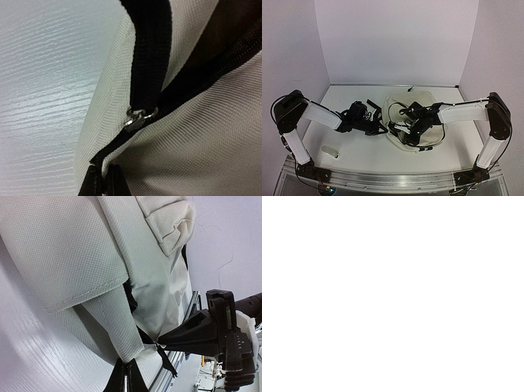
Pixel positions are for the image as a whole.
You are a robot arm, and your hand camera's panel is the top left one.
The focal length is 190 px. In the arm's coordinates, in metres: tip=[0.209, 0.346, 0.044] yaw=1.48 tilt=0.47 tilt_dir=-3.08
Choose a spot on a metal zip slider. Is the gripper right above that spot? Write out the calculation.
Metal zip slider: at (137, 118)
Spot straight below the gripper: (112, 171)
Offset right in the picture ≈ 0.012 m
Offset up in the picture ≈ 0.028 m
Picture right, in the arm's axes = (cos(yaw), sin(yaw)) = (cos(1.48), sin(1.48)) = (0.091, 0.996)
Picture up, in the arm's axes = (-sin(yaw), cos(yaw)) = (-0.996, 0.091)
Move = offset right × picture right + offset up × picture up = 0.012 × (0.091, 0.996) + 0.028 × (-0.996, 0.091) = (-0.027, 0.015) m
Goal = tip + move = (0.209, 0.346) + (-0.027, 0.015) = (0.182, 0.361) m
Distance to move = √((-0.027)² + 0.015²) = 0.031 m
Lined up (within 0.02 m)? 0.031 ≥ 0.02, so no
